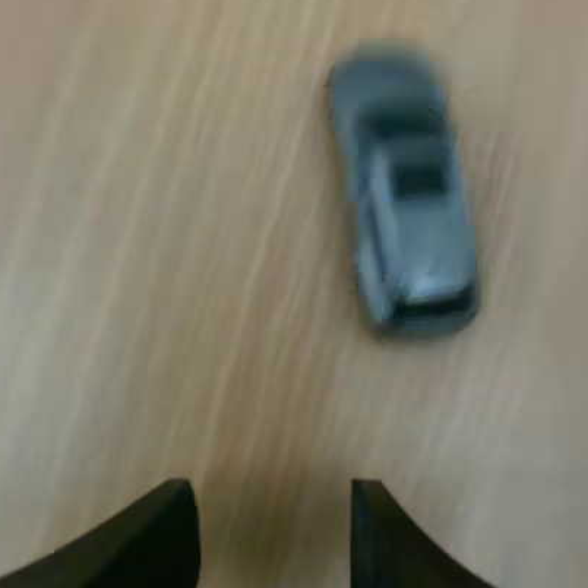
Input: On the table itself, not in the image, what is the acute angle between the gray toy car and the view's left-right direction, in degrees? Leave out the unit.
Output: 82
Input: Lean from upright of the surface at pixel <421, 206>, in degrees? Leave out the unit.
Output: 89
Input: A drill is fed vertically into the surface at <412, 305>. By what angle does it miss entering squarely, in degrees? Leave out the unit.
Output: 32
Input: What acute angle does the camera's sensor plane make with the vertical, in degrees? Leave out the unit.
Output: 81
